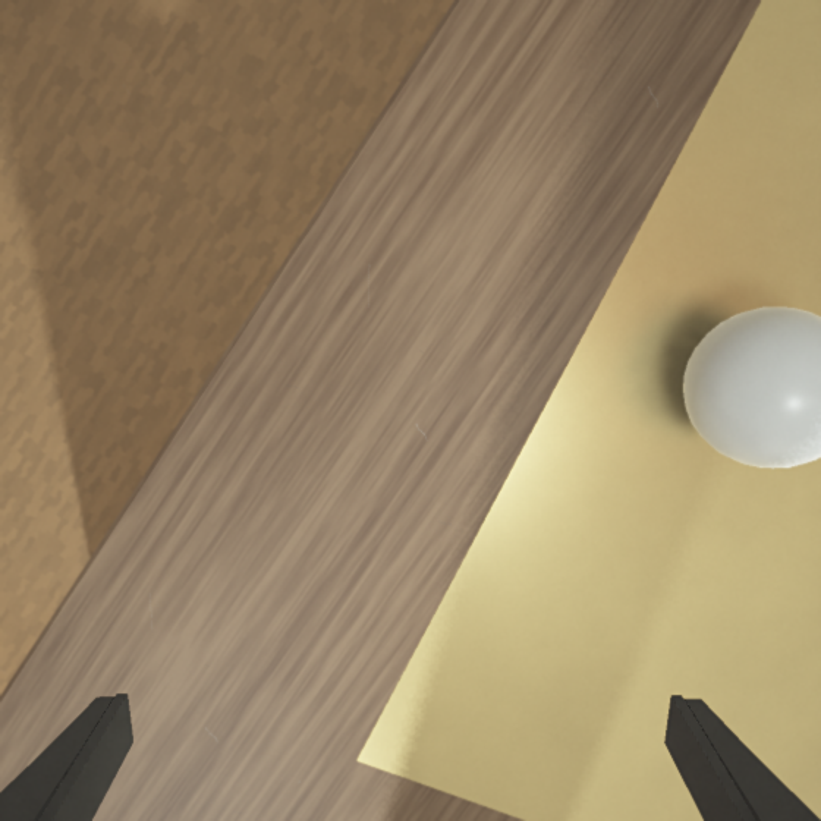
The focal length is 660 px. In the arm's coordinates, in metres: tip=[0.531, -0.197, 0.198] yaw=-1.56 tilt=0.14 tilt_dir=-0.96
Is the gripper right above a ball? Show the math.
Ball: pixel (758, 387)
Going straight down, the gripper lands at: (358, 471)
Gap right in the image ≈ 0.147 m
Gap up in the image ≈ 0.045 m
Image right, in the arm's axes = (cos(yaw), sin(yaw)) = (cos(-1.56), sin(-1.56)) = (0.011, -1.000)
Image up, in the arm's axes = (-sin(yaw), cos(yaw)) = (1.000, 0.011)
Move = gap right × image right + gap up × image up = 0.147 × (0.011, -1.000) + 0.045 × (1.000, 0.011) = (0.047, -0.147) m
Target = tip + move = (0.531, -0.197) + (0.047, -0.147) = (0.578, -0.344) m
Distance to move = √(0.047² + (-0.147)²) = 0.154 m
Lined up (within 0.02 m)? 0.154 ≥ 0.02, so no
